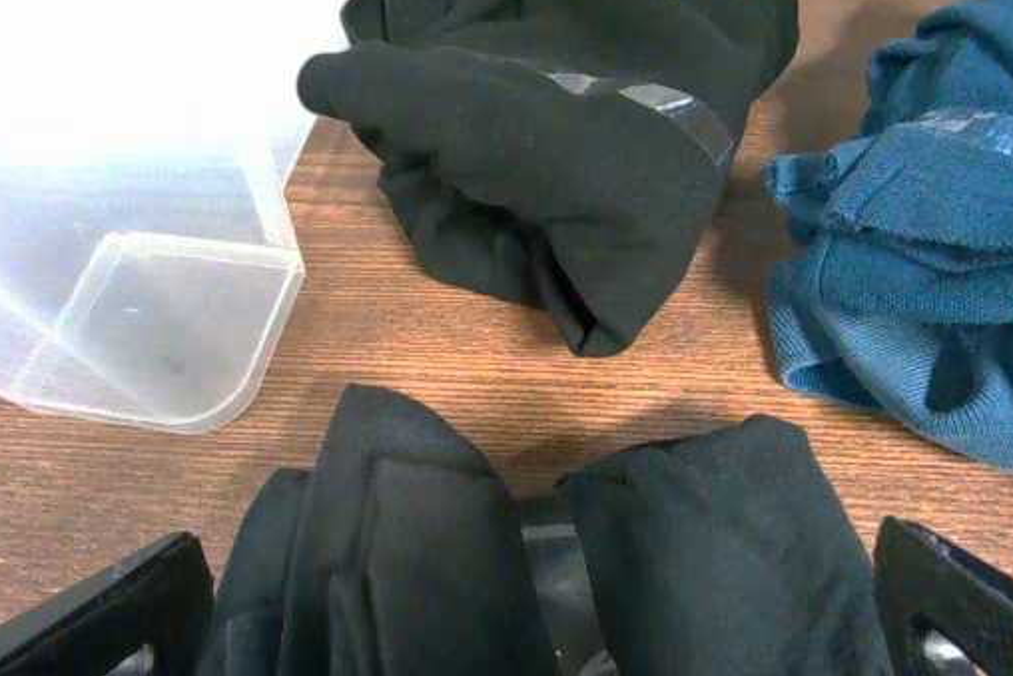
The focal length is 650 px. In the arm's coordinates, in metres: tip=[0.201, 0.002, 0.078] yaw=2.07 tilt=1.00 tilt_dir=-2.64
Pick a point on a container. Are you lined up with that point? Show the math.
Container: pixel (74, 306)
Where the gripper would land if it went straight down: (515, 631)
Gap right in the picture ≈ -0.158 m
Gap up in the picture ≈ 0.108 m
Picture right, in the arm's axes = (cos(yaw), sin(yaw)) = (cos(2.07), sin(2.07)) = (-0.479, 0.878)
Picture up, in the arm's axes = (-sin(yaw), cos(yaw)) = (-0.878, -0.479)
Move = gap right × picture right + gap up × picture up = -0.158 × (-0.479, 0.878) + 0.108 × (-0.878, -0.479) = (-0.019, -0.190) m
Goal = tip + move = (0.201, 0.002) + (-0.019, -0.190) = (0.182, -0.188) m
Distance to move = √((-0.019)² + (-0.190)²) = 0.191 m
Lined up (within 0.02 m)? 0.191 ≥ 0.02, so no
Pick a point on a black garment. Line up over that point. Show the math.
Black garment: pixel (545, 94)
Where the gripper would land if it went straight down: (515, 631)
Gap right in the picture ≈ 0.007 m
Gap up in the picture ≈ 0.136 m
Picture right, in the arm's axes = (cos(yaw), sin(yaw)) = (cos(2.07), sin(2.07)) = (-0.479, 0.878)
Picture up, in the arm's axes = (-sin(yaw), cos(yaw)) = (-0.878, -0.479)
Move = gap right × picture right + gap up × picture up = 0.007 × (-0.479, 0.878) + 0.136 × (-0.878, -0.479) = (-0.123, -0.059) m
Goal = tip + move = (0.201, 0.002) + (-0.123, -0.059) = (0.078, -0.057) m
Distance to move = √((-0.123)² + (-0.059)²) = 0.136 m
Lined up before moving (within 0.02 m)? 0.136 ≥ 0.02, so no
